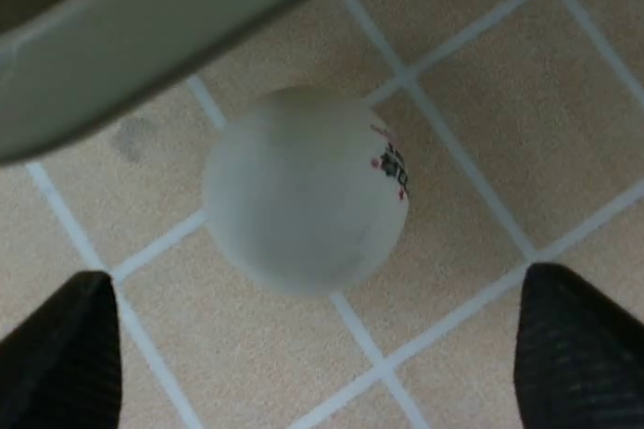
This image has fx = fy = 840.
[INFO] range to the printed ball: 5.7 in.
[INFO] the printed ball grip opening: 1.5 in.
